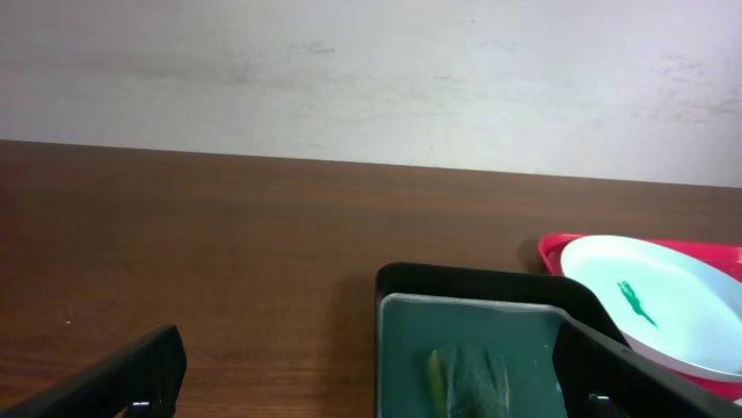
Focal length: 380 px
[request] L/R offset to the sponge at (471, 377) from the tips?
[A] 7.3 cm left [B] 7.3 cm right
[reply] [B]
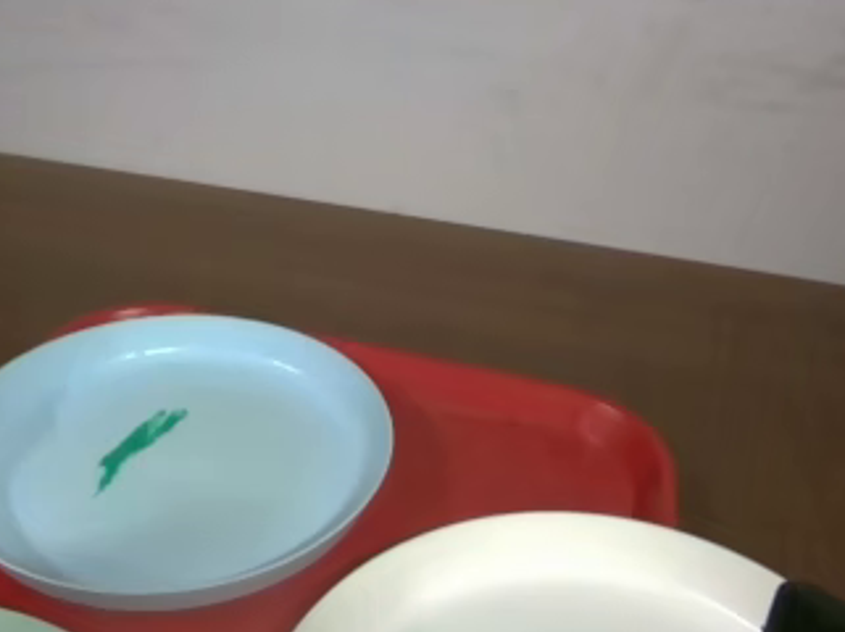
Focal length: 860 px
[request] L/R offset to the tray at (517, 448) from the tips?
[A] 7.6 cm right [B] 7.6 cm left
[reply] [A]
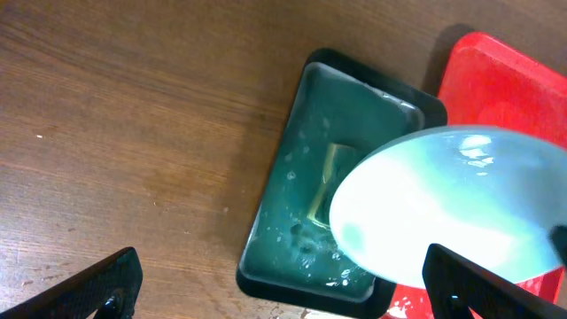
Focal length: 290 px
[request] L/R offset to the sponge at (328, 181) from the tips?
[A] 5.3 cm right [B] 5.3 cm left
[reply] [A]
